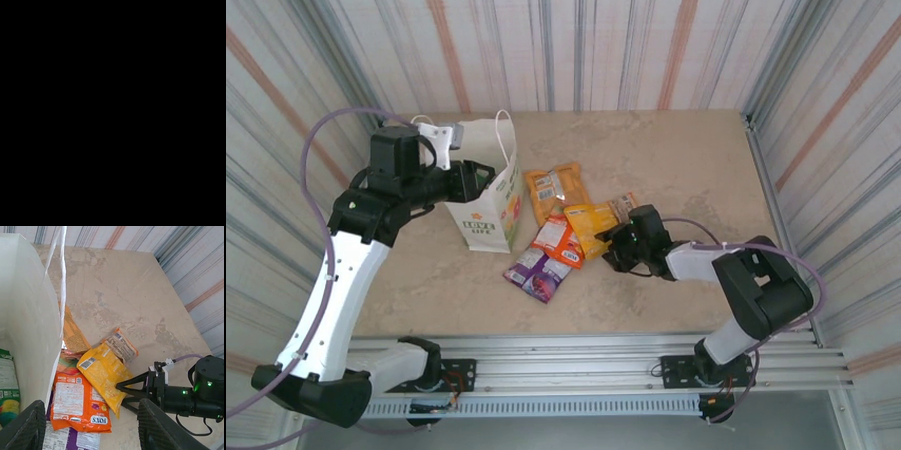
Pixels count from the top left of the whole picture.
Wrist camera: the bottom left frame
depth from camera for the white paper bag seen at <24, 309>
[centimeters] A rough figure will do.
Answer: The white paper bag seen at <24, 309> is at a depth of 28 cm.
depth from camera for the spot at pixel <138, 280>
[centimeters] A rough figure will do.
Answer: The spot at pixel <138, 280> is at a depth of 75 cm.
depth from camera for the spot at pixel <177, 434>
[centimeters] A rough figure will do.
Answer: The spot at pixel <177, 434> is at a depth of 7 cm.
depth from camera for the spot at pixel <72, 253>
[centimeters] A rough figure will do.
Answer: The spot at pixel <72, 253> is at a depth of 64 cm.
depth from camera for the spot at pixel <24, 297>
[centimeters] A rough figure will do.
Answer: The spot at pixel <24, 297> is at a depth of 26 cm.
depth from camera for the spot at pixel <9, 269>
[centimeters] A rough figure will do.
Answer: The spot at pixel <9, 269> is at a depth of 24 cm.
